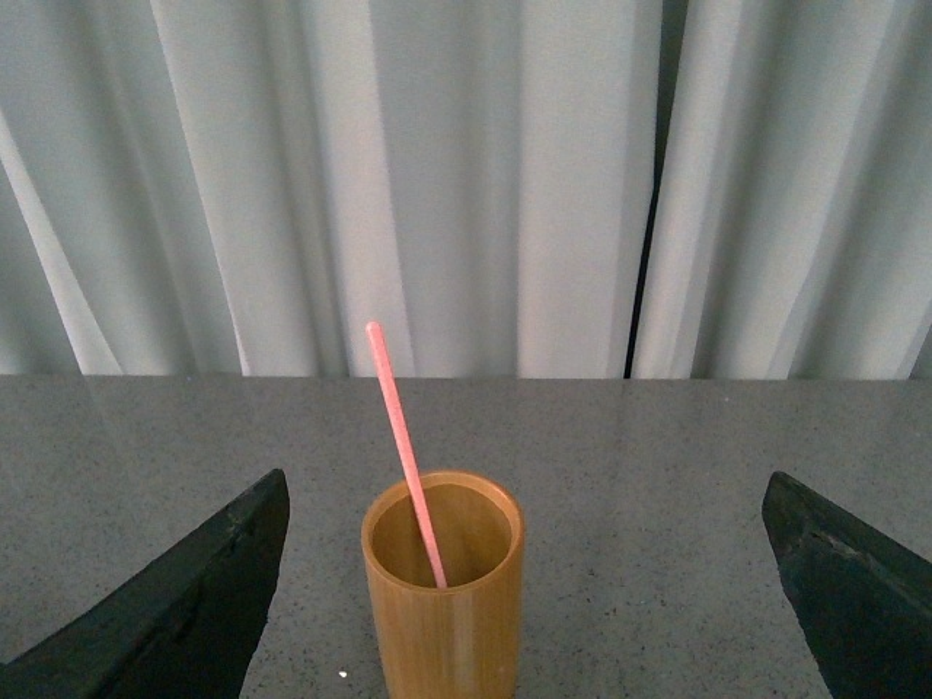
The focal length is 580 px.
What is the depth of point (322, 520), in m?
0.468
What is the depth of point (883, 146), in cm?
55.9
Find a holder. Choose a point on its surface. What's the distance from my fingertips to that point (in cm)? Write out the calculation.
Where the fingertips would meet: pixel (512, 487), depth: about 10.0 cm
Holder: pixel (444, 628), depth: about 26.6 cm
Forward = object depth - fingertip depth = 26.6 - 10.0 = 16.6 cm
Right of the fingertips: about -1.8 cm
Down from the fingertips: about 10.3 cm
Straight-line distance = sqrt(forward^2 + right^2 + down^2) = sqrt(16.6^2 + (-1.8)^2 + 10.3^2) = 19.6 cm
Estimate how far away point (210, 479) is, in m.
0.512
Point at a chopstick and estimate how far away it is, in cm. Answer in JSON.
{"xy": [405, 453], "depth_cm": 31.4}
